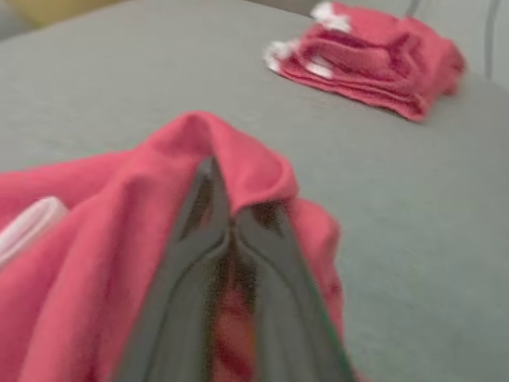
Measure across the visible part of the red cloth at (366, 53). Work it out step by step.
Physical size ≈ 15.1 cm
Edges: (305, 33), (457, 84)
Size in the image = √((457 - 305)² + (84 - 33)²) = 160 px
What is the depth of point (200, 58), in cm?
41.2
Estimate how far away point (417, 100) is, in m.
0.374
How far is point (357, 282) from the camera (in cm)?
22.8
